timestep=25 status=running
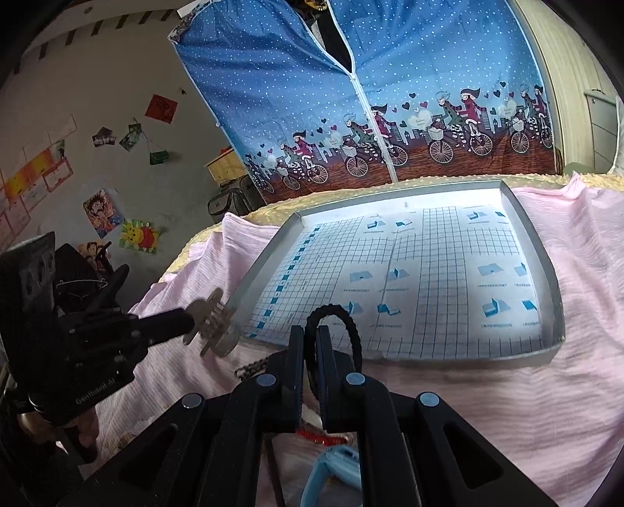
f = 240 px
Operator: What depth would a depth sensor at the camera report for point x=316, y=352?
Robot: 10.2 cm.
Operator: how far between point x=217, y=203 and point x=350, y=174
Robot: 86.1 cm.
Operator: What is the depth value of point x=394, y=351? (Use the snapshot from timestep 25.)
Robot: 18.7 cm.
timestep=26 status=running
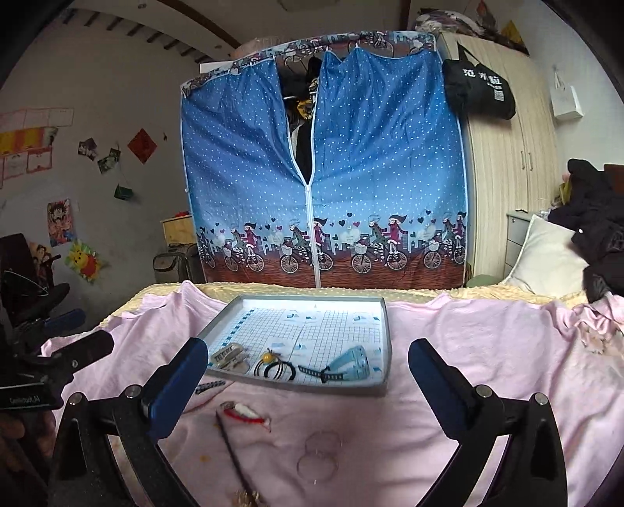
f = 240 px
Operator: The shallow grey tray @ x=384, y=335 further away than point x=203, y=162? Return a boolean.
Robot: False
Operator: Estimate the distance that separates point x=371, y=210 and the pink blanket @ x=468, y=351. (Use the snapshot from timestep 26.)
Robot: 81.8 cm.
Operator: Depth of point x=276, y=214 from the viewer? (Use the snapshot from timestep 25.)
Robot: 52.0 cm.
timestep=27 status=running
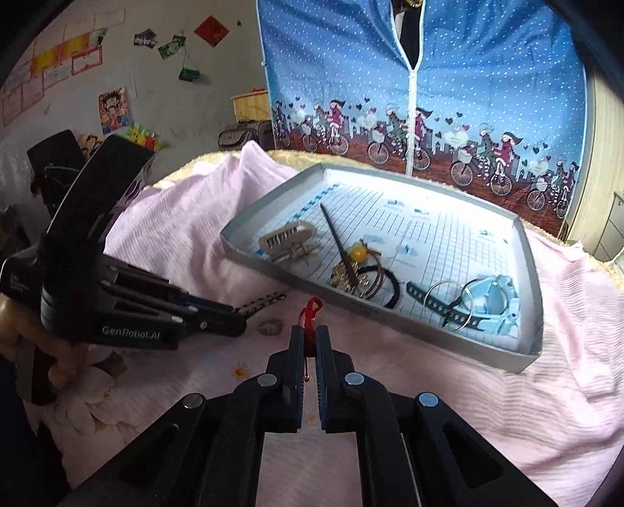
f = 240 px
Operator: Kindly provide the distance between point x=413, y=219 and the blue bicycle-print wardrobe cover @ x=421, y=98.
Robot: 73.0 cm.
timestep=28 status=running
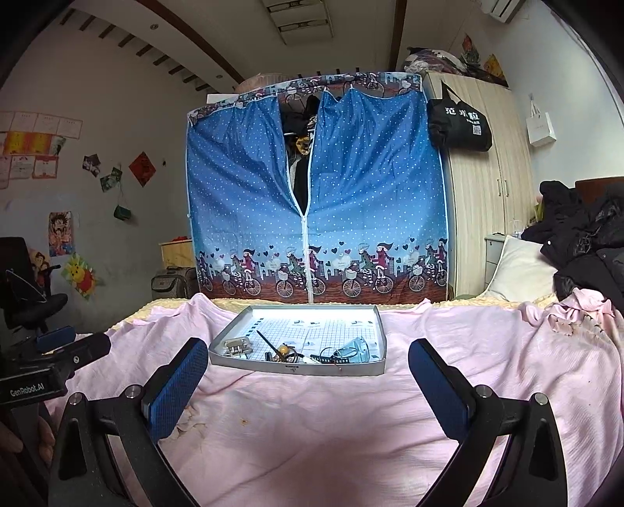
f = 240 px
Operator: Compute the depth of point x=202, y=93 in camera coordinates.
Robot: 283.1 cm.
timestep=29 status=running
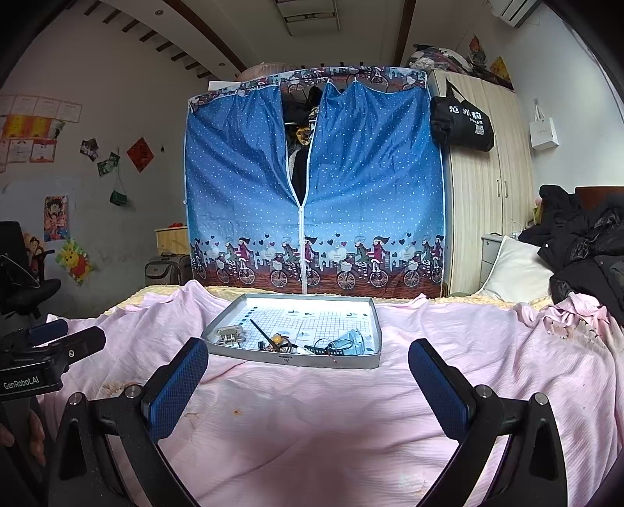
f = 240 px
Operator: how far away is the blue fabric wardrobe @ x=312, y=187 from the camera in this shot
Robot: 121.3 cm.
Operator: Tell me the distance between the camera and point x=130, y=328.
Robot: 41.9 cm.
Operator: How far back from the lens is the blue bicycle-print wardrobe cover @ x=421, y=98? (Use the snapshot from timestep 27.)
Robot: 64.6 cm.
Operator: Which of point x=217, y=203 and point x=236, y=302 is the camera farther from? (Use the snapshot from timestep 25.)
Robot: Point x=217, y=203.
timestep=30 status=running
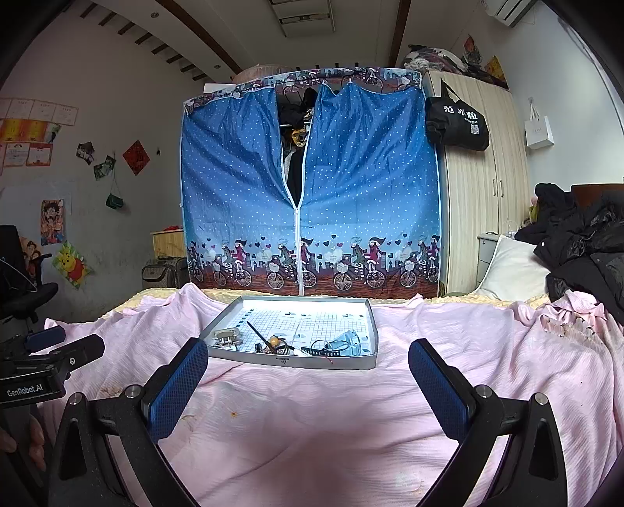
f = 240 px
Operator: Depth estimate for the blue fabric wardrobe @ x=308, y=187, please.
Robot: 121.5 cm.
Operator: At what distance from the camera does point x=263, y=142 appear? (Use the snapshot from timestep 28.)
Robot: 120.0 cm.
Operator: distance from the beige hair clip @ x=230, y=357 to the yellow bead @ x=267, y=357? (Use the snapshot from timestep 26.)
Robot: 6.2 cm.
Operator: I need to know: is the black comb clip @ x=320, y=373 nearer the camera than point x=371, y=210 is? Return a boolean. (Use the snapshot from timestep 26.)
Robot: True
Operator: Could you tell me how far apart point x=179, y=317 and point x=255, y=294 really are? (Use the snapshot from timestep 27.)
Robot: 10.6 cm.
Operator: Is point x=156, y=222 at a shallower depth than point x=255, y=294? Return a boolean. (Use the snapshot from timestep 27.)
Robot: False
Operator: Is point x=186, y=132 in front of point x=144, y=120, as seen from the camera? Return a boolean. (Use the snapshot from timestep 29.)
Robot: True
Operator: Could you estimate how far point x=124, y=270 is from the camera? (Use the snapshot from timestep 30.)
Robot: 193.8 cm.
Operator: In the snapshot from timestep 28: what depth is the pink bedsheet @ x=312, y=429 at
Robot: 25.2 cm.
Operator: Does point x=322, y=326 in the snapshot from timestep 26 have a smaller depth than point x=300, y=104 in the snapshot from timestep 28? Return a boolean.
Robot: True
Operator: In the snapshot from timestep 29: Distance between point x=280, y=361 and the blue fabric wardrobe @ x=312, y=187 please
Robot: 101.2 cm.
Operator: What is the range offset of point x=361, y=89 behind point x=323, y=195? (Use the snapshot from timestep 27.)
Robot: 39.6 cm.
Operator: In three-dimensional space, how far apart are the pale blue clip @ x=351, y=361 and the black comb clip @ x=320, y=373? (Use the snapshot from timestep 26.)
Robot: 5.0 cm.
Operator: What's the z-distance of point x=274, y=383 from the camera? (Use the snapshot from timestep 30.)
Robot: 35.6 cm.
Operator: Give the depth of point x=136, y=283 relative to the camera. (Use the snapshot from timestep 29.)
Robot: 207.3 cm.
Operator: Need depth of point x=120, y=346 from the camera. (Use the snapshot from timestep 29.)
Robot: 35.1 cm.
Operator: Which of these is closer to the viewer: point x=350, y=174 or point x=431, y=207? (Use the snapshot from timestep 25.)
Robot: Point x=431, y=207.
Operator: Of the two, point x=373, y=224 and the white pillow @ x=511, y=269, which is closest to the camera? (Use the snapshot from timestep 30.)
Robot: The white pillow @ x=511, y=269.
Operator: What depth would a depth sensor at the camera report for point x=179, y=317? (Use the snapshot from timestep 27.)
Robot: 13.0 cm.
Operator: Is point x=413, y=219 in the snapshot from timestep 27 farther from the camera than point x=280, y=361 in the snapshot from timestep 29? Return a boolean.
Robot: False
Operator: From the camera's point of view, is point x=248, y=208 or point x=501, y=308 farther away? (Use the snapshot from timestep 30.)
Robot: Point x=248, y=208.
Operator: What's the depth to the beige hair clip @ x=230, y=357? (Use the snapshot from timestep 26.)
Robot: 36.8 cm.
